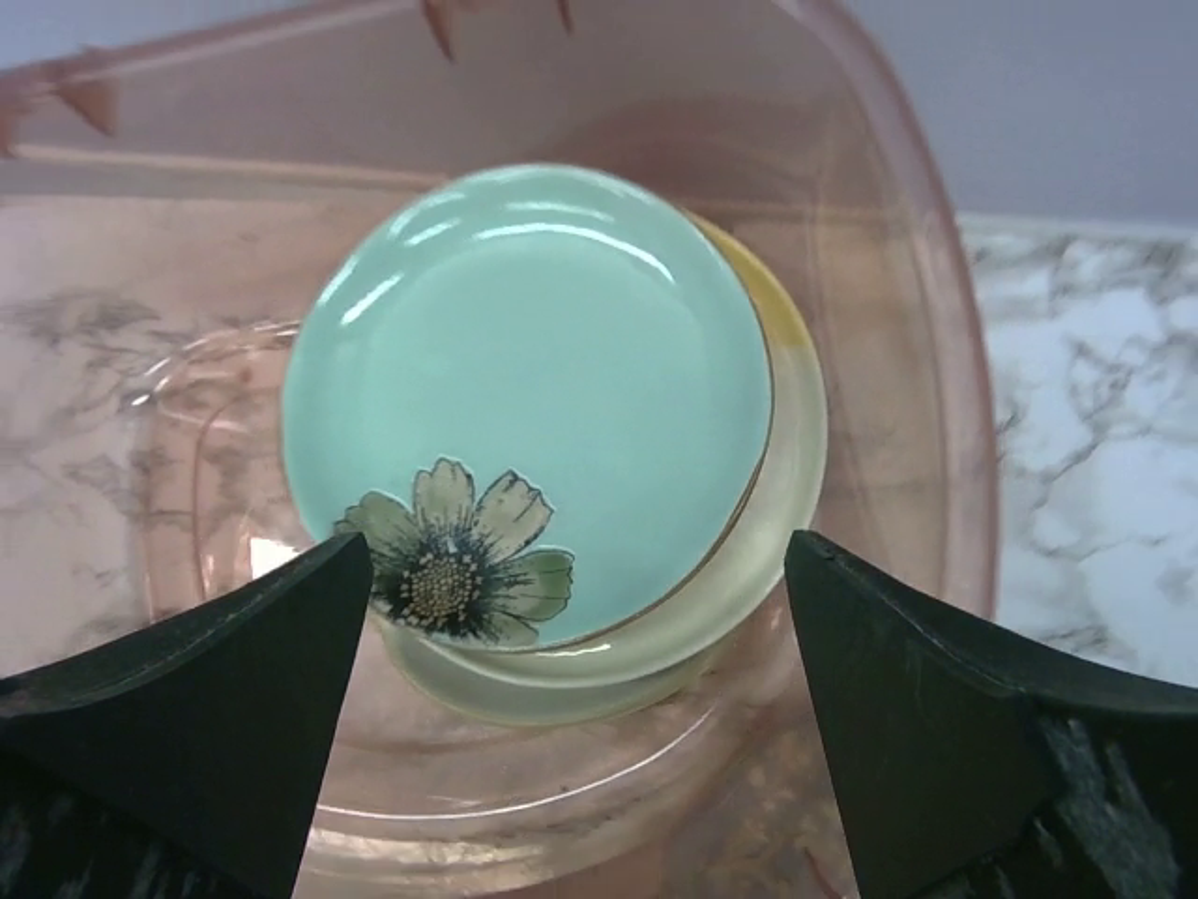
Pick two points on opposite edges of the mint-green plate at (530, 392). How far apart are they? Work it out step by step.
Physical size ≈ 19.5 cm
Edge pixels: (378, 228), (677, 589)
Apparent size = sqrt((677 - 378)^2 + (589 - 228)^2) = 469 px
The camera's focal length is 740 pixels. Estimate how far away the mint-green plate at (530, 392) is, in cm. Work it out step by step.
Distance from the camera = focal length * physical size / apparent size = 740 * 19.5 / 469 = 30.8 cm
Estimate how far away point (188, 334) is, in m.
0.409
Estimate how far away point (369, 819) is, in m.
0.347
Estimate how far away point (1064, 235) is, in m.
0.349
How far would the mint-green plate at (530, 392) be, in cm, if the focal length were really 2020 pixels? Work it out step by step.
Distance from the camera = focal length * physical size / apparent size = 2020 * 19.5 / 469 = 84.0 cm
